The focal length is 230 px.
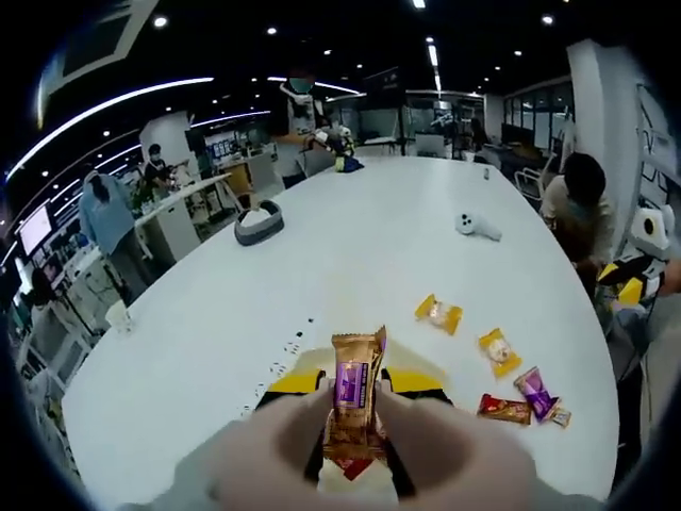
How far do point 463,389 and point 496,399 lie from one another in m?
0.051

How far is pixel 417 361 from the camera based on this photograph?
0.264 m

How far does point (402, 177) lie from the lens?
1.073 metres

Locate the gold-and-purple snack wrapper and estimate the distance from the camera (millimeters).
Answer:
(355, 410), 97 millimeters

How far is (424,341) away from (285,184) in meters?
1.401

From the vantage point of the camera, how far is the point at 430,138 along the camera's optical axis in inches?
167.42

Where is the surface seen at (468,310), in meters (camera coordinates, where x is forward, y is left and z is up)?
(0.344, -0.210, -0.081)

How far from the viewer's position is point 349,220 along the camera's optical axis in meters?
0.688

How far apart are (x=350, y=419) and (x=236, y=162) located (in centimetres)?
459.9

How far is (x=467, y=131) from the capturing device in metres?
3.709

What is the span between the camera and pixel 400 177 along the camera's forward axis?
1064 mm

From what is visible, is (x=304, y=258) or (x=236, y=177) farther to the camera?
(x=236, y=177)

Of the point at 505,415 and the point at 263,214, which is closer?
the point at 505,415

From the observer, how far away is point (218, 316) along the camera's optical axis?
1.303 ft

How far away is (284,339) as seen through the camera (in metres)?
0.345

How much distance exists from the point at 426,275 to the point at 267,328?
32.1 cm

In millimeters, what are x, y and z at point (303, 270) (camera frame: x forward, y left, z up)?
(497, 99, -16)
